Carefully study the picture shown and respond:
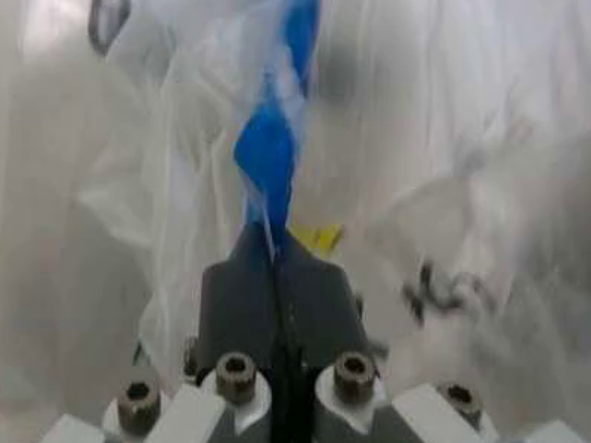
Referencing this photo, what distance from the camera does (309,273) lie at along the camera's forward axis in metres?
0.118

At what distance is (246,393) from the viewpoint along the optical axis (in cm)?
8.6

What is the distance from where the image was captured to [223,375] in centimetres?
8.6

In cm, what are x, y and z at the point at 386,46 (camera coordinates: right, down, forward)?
(7.2, -10.7, 41.1)

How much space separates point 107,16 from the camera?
0.930 ft

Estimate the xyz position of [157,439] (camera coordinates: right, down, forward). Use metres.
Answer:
(-0.021, 0.025, 0.070)

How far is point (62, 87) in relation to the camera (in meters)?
0.296

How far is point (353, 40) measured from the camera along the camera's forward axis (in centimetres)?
40.4

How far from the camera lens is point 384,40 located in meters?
0.409

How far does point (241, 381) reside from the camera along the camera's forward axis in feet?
0.279

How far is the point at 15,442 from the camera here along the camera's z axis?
0.482 metres
